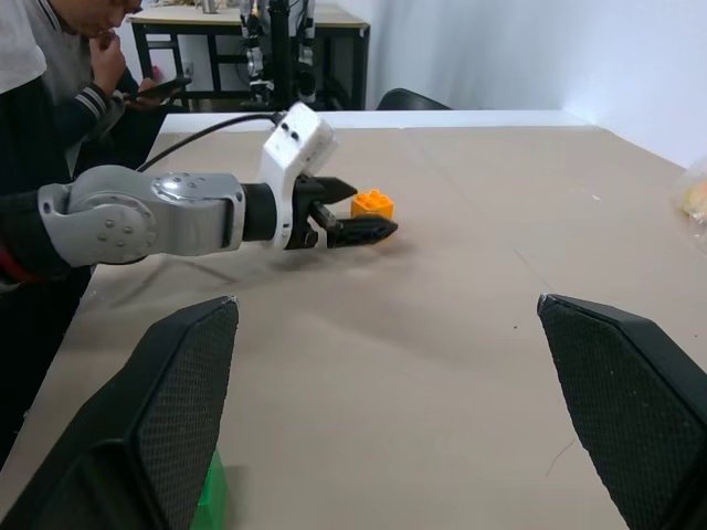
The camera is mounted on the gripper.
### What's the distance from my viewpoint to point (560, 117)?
Roughly 82.1 cm

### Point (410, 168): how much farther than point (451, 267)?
Roughly 18.7 cm

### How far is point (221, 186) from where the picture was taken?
Roughly 30.7 cm

